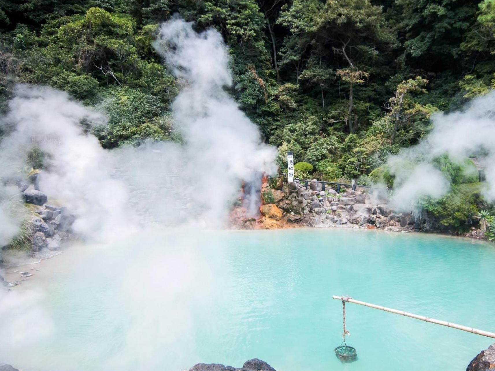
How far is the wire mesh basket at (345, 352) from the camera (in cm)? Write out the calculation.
Edge pixels: (334, 353), (357, 353)
Actual size ≈ 26.4 cm
Size in pixels = 357 - 334 = 23 px
Focal length ≈ 330 px
Distance from the camera = focal length × actual size / size in pixels = 330 × 26.4 / 23 = 378.8 cm
